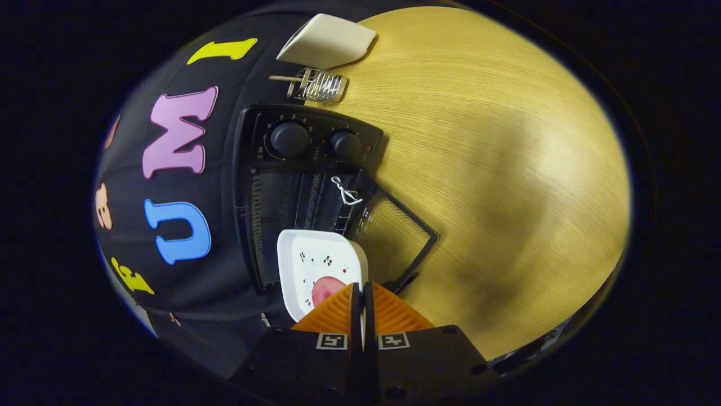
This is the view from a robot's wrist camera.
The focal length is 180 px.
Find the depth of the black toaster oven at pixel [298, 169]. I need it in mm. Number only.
190
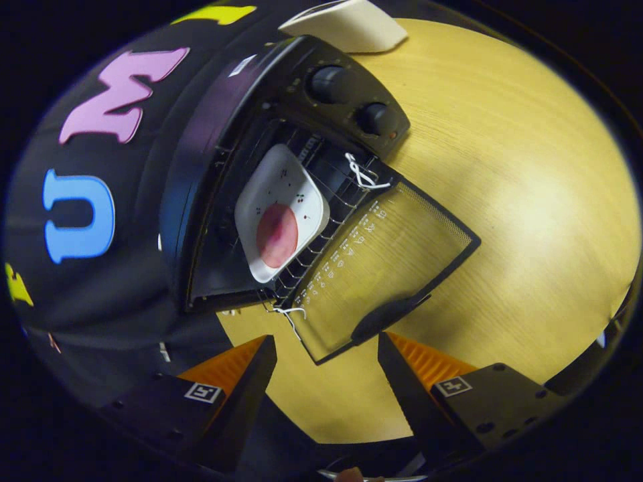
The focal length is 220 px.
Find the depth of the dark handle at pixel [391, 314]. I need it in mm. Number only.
211
